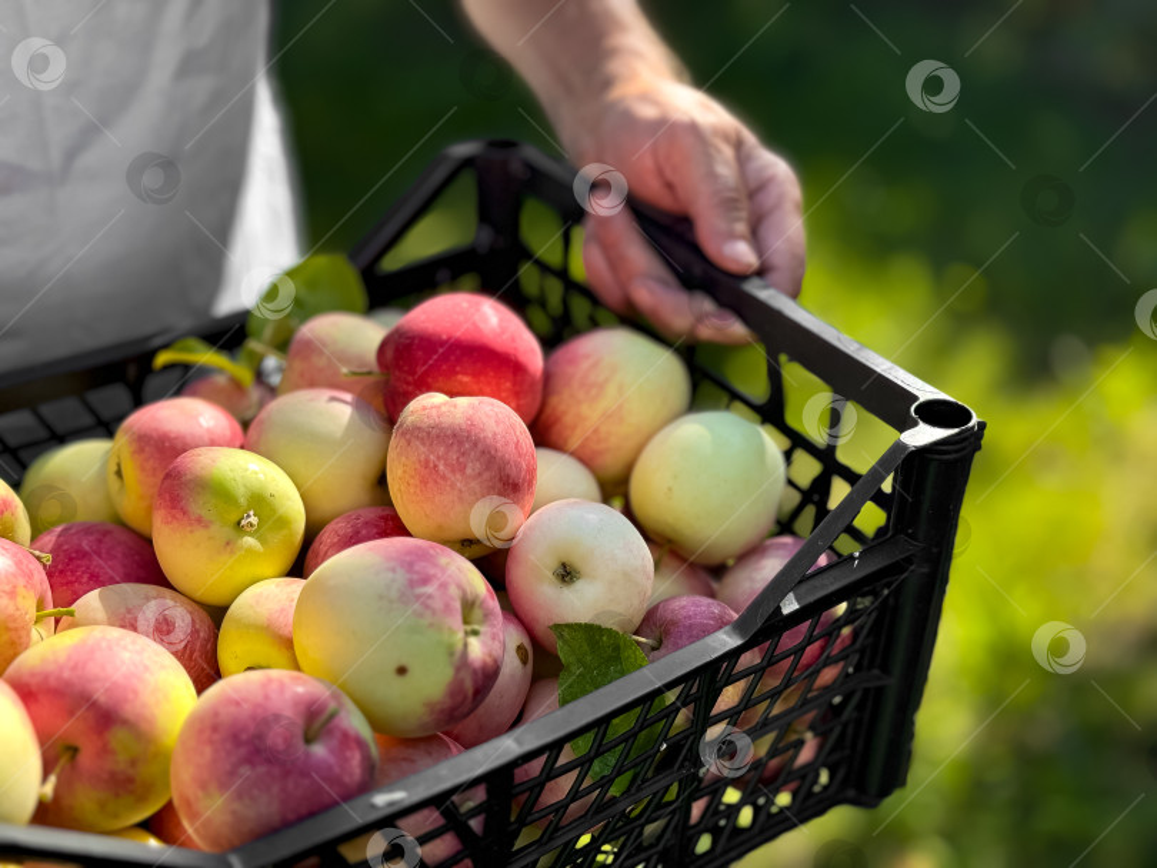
will need to grip the apple near column 267, row 755, how wide is it
Give it in millimeters. Leave out the unit.
63
will need to grip the pink blushed apple near column 402, row 633, how wide is it
Give it in millimeters. Leave out the unit.
70
What is the distance between the camera and the pink blushed apple near column 402, row 633? Give it in millimeters. Leave out the unit.
562
